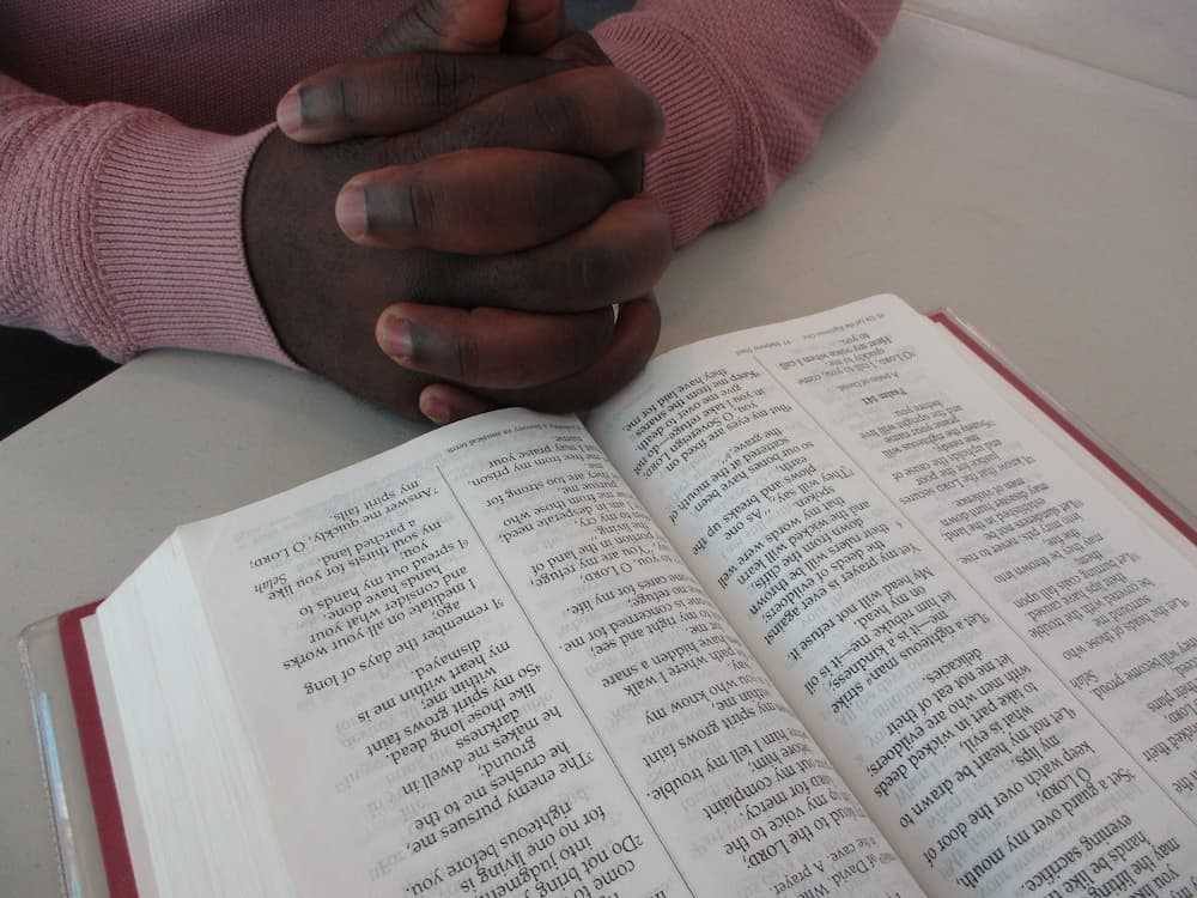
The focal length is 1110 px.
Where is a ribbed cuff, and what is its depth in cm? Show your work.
Pixel: (175, 242)
Opposite edges: (151, 113), (194, 347)
Size in pixels = √((194 − 151)² + (347 − 113)²) = 238 px
True size ≈ 7.3 cm
Depth = focal length × true size / size in pixels = 1110 × 7.3 / 238 = 34.0 cm
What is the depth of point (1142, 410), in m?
0.35
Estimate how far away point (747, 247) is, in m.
0.41
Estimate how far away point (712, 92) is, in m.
0.40
